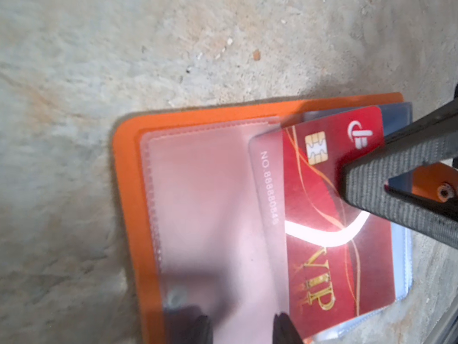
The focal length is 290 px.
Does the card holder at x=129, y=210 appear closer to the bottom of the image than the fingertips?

no

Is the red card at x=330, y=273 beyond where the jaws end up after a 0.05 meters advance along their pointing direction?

no

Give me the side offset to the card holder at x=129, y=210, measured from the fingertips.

0.029 meters to the left

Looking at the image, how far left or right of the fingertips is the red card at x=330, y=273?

0.038 meters to the right

